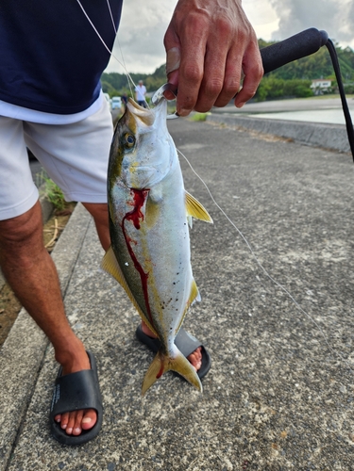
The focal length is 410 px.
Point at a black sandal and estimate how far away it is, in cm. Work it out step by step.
Pixel: (76, 400)
Opposite edges: (68, 444), (88, 351)
Apparent size = √((88 - 68)² + (444 - 351)²) = 95 px
True size ≈ 17.7 cm
Distance = focal length · true size / apparent size = 410 · 17.7 / 95 = 76.4 cm
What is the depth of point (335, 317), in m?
0.91
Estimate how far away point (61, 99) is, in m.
0.74
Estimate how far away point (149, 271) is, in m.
0.64
